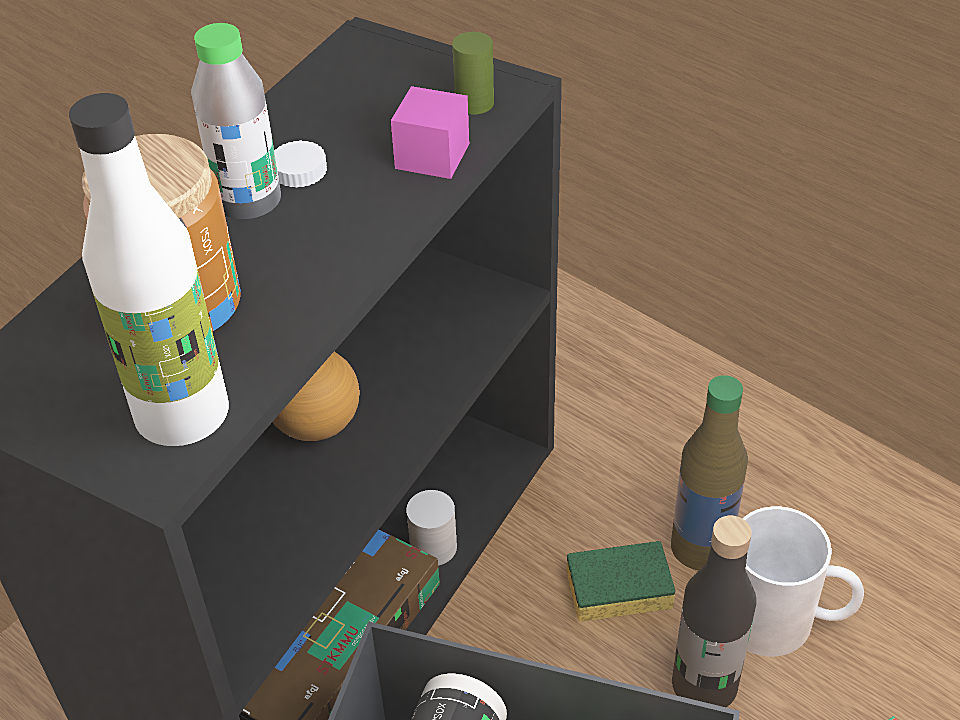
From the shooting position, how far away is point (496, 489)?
138.7cm

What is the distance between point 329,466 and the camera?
3.679 ft

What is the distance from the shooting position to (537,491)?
1401 millimetres

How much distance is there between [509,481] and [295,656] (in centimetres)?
30.3

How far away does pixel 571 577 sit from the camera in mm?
1299

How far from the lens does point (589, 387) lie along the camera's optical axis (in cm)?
149.9

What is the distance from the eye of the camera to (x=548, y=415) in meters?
1.385

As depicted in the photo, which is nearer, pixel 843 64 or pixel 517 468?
pixel 517 468

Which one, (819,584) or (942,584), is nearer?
(819,584)

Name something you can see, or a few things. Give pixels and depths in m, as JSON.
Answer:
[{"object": "cube", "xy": [430, 132], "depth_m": 0.993}]

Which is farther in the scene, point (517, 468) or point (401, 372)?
point (517, 468)

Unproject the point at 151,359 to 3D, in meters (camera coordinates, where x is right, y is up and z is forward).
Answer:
(-0.190, 0.000, 0.788)

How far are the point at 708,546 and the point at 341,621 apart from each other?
355 millimetres

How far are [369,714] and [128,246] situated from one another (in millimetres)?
552

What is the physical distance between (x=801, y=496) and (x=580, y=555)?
0.818 feet

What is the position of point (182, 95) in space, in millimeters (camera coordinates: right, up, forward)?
(-699, 621, 3198)

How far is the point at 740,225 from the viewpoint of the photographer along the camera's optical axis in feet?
9.277

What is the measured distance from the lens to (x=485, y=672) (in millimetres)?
1094
